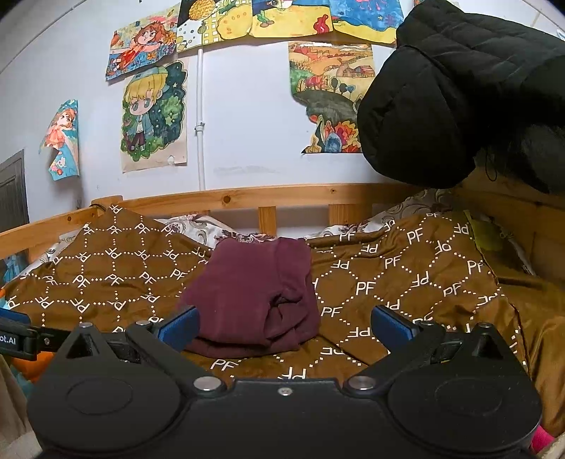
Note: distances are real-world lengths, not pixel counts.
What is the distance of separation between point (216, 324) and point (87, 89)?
3.467 feet

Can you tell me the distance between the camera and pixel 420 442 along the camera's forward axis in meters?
0.034

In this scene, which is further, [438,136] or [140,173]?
[140,173]

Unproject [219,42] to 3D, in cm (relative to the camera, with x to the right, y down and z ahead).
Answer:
(-21.3, -64.3, 64.2)

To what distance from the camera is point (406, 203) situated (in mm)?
585

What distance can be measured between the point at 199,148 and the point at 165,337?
765 millimetres

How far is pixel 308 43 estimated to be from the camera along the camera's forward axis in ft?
2.097

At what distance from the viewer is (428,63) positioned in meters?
0.350

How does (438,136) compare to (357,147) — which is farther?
(357,147)

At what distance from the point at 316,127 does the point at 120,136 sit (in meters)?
0.668

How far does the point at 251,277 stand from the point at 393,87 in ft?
1.400

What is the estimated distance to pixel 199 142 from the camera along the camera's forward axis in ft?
2.430

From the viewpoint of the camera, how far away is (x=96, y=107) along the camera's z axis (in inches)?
27.76

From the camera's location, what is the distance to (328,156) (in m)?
0.736

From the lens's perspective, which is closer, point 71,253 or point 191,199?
point 71,253

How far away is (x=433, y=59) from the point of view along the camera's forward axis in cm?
34.9

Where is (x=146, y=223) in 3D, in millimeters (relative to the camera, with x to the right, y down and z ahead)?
(-352, -52, 600)
